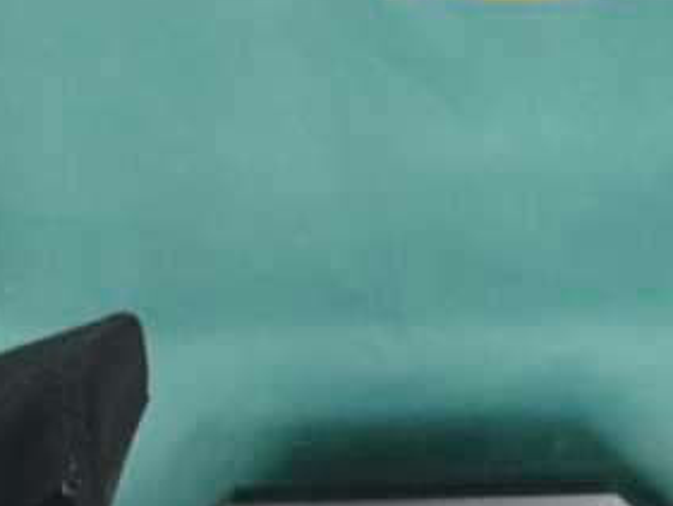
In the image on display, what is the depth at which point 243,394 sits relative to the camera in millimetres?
391

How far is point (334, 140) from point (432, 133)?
2.3cm

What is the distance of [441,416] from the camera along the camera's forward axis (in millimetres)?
394

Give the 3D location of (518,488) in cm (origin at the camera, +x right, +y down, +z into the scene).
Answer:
(4.7, 6.1, 39.8)

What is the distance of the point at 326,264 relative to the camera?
374 millimetres

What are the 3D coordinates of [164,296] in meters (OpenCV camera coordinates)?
(-0.041, 0.010, 0.379)

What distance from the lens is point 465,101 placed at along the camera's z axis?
35.2cm

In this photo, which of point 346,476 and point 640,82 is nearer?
point 640,82

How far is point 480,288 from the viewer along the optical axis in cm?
37.6

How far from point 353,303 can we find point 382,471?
0.05 meters

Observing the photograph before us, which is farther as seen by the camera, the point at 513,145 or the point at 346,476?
the point at 346,476

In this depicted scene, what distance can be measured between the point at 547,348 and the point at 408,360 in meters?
0.04

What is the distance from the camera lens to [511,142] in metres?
0.36

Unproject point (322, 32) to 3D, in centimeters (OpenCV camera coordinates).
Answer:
(-0.3, -4.9, 34.6)

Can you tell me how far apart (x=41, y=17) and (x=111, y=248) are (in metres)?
0.06

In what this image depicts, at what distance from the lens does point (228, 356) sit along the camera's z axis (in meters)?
0.39

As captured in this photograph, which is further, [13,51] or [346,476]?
[346,476]

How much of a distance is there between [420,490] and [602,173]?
96 millimetres

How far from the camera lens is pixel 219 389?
1.282 ft

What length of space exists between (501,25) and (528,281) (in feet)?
0.21

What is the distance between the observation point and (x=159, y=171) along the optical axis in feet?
1.19
